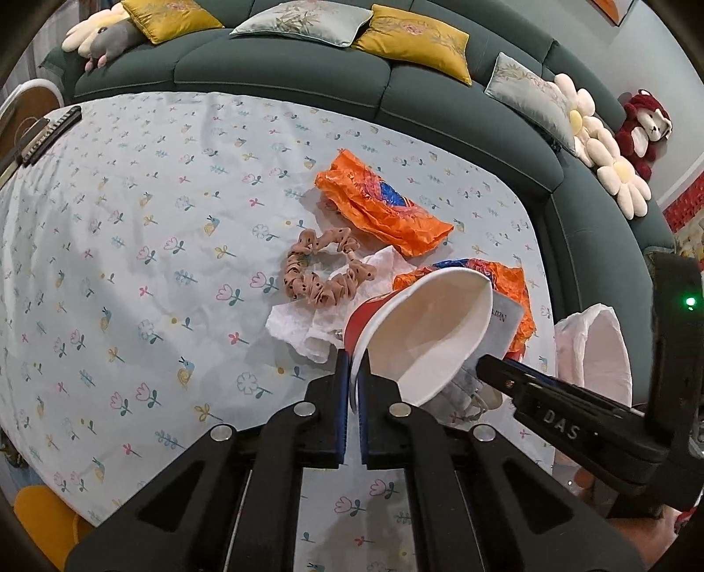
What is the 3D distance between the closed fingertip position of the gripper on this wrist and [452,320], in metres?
0.061

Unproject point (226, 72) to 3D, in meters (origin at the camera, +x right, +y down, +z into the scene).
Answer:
(-0.385, -0.648, 0.563)

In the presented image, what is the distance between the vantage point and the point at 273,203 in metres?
0.258

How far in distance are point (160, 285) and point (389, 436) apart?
0.725 feet

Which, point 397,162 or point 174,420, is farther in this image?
point 397,162

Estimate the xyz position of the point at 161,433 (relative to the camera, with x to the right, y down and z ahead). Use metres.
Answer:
(-0.145, 0.111, 0.143)

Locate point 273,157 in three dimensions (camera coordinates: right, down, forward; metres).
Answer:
(-0.096, -0.154, 0.289)

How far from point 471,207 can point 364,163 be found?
156mm

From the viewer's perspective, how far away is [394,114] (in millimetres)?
672

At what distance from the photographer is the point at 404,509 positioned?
0.162m

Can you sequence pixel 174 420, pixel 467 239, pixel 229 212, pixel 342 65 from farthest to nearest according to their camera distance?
pixel 342 65 → pixel 467 239 → pixel 229 212 → pixel 174 420

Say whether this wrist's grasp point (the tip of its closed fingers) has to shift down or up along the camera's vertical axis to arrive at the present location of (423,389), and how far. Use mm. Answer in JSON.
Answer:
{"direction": "down", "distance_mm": 23}

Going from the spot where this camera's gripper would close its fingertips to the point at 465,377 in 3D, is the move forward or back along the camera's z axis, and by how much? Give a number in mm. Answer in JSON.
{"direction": "forward", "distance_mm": 44}

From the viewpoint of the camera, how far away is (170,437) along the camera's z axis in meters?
0.144

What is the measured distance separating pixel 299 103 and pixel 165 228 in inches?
26.05

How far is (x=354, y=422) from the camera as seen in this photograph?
18.1cm

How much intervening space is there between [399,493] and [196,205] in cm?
32.4

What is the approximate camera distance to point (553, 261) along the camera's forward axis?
0.743 meters

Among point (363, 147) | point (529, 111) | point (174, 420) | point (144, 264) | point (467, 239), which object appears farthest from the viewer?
point (529, 111)

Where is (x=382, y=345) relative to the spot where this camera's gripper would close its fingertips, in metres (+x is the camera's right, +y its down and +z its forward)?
(0.015, -0.004, 0.006)

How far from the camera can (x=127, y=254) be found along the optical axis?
0.632ft

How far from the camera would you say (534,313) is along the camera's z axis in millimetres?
284

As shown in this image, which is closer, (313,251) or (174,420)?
(174,420)

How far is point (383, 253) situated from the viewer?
0.233 metres

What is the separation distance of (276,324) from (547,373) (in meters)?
0.304

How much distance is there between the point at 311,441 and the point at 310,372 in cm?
13.5

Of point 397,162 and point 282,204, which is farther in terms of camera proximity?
point 397,162
